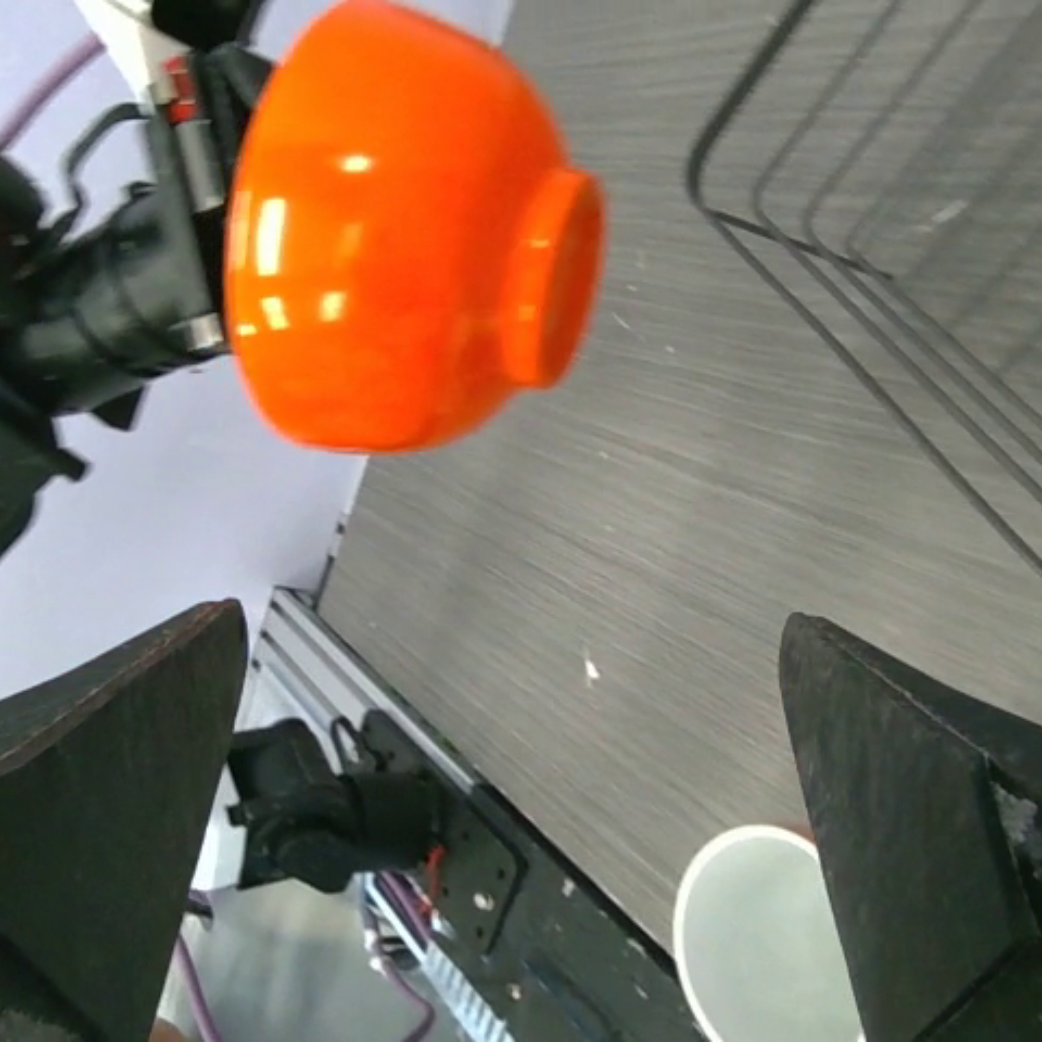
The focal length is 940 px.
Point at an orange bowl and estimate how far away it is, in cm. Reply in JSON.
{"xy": [413, 229], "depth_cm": 19.4}
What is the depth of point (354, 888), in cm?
68.4
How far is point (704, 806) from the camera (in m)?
0.464
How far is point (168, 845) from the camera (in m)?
0.120
